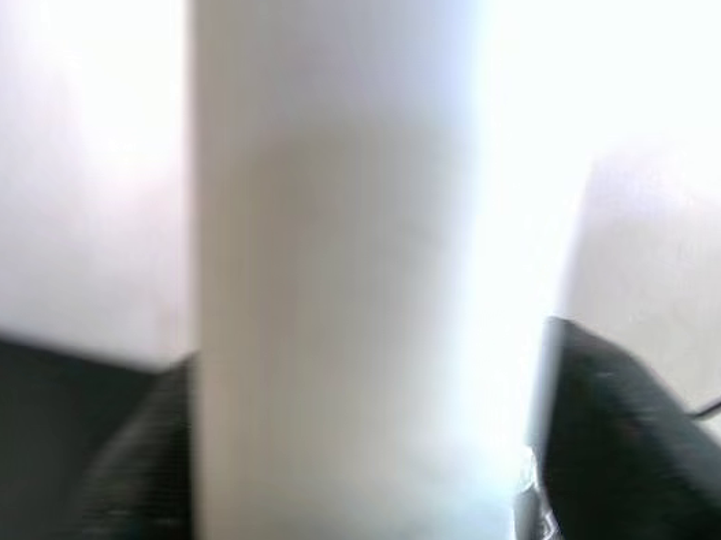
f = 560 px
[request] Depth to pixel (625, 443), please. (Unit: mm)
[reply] 67
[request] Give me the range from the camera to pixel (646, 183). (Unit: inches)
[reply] 16.1
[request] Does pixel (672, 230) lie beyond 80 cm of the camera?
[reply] no
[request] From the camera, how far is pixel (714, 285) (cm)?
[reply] 44.2
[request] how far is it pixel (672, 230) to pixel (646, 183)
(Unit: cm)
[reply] 4.5
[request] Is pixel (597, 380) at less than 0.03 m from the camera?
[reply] no
